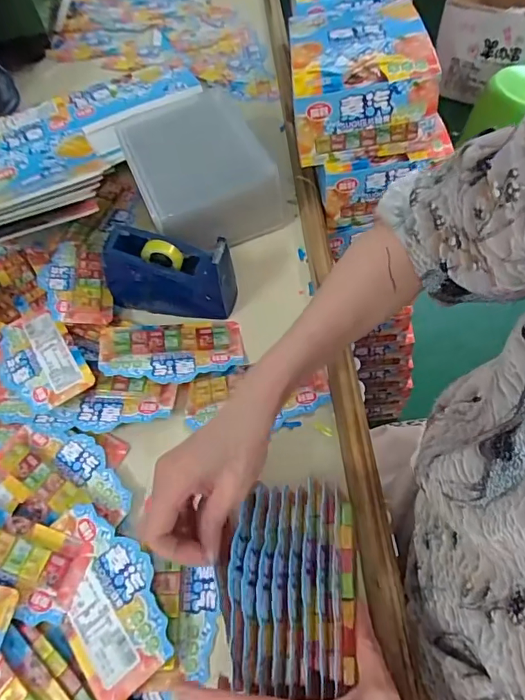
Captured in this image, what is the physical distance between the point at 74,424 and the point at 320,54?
0.475 metres

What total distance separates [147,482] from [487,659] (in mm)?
297

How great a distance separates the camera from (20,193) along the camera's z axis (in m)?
0.617

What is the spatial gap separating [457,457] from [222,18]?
2.971 feet

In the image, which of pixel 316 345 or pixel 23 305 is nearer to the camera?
pixel 316 345

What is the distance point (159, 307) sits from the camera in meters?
0.546

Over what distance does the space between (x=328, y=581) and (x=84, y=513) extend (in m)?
0.215

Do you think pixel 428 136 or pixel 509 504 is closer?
pixel 509 504

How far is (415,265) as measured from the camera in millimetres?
379

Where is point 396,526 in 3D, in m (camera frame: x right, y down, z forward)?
(0.126, 0.166, 0.447)

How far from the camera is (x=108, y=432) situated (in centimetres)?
46.7

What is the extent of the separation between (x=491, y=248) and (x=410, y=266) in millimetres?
104

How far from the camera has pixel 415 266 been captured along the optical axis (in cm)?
38.0

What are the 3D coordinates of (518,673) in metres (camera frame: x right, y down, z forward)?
(0.130, 0.164, 0.241)

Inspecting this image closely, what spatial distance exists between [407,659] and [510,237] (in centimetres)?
30.1

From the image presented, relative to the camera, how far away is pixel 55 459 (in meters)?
0.453

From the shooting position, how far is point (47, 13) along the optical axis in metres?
0.950

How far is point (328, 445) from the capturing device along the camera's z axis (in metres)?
0.453

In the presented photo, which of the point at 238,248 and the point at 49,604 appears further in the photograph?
the point at 238,248

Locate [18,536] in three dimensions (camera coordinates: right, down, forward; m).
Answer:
(-0.206, 0.158, 0.403)

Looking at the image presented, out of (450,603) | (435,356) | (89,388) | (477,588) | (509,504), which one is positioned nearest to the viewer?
(509,504)

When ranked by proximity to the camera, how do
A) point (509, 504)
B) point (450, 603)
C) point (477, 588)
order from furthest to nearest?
1. point (450, 603)
2. point (477, 588)
3. point (509, 504)

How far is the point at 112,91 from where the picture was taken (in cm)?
73.9
